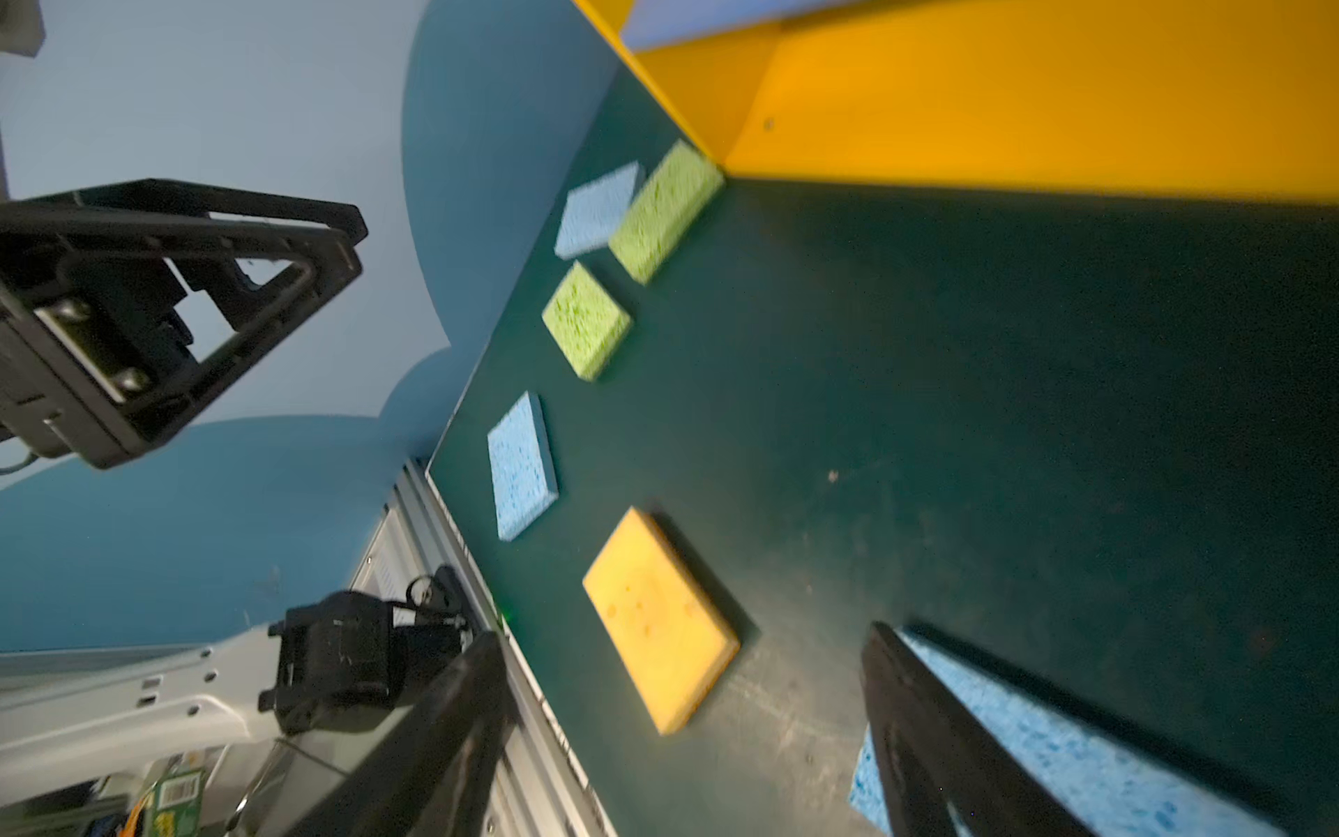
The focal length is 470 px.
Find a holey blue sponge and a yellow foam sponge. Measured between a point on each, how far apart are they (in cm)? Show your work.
Holey blue sponge: pixel (518, 440), depth ≈ 49.3 cm
Yellow foam sponge: pixel (676, 643), depth ≈ 30.1 cm
Difference across the image ≈ 19.3 cm
Depth difference = 49.3 - 30.1 = 19.2 cm
Total distance = √(difference across the image² + depth difference²) = √(19.3² + 19.2²) = 27.2 cm
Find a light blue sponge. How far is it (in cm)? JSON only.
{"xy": [597, 201], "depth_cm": 53.3}
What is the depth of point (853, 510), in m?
0.273
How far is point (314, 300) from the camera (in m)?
0.153
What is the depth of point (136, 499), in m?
0.524
